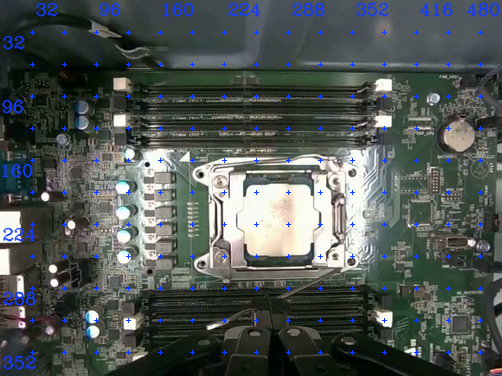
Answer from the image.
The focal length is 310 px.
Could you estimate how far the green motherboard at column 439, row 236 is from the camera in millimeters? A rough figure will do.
200 mm
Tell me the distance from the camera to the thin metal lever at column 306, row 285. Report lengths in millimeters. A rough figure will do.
197 mm
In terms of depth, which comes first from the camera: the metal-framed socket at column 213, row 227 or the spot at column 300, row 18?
the spot at column 300, row 18
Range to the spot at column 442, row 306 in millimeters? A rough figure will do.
204 mm
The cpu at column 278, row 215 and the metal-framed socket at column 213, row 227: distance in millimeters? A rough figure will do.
40 mm
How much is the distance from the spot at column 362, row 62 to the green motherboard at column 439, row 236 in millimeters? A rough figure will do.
121 mm
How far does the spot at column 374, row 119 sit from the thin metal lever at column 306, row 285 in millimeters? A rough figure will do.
111 mm
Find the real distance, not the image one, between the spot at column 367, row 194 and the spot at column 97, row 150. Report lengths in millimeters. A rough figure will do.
171 mm
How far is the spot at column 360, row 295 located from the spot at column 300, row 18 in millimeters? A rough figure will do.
163 mm
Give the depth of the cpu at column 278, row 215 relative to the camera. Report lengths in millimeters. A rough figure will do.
188 mm
